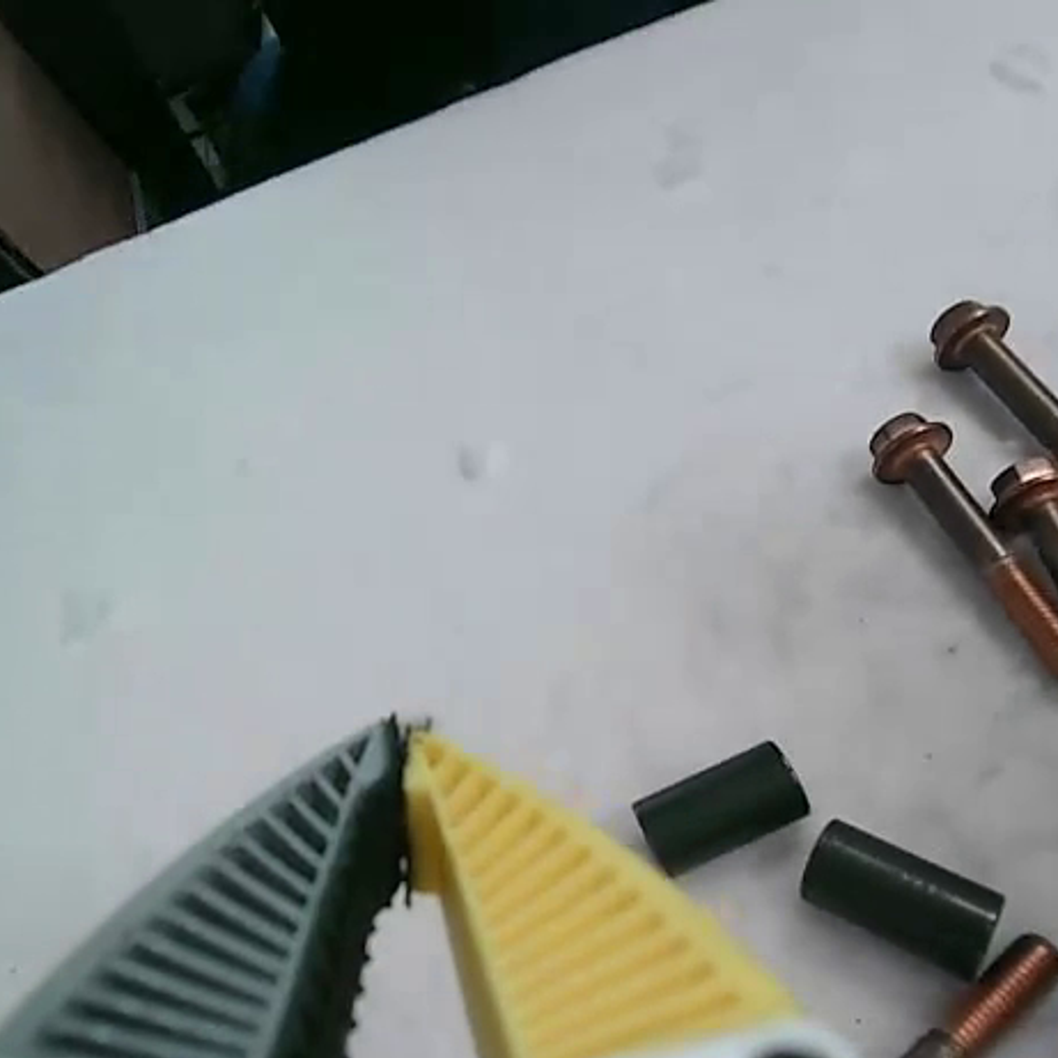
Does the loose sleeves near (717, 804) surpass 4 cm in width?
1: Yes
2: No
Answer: 2: No
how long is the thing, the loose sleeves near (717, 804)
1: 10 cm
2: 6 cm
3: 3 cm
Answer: 3: 3 cm
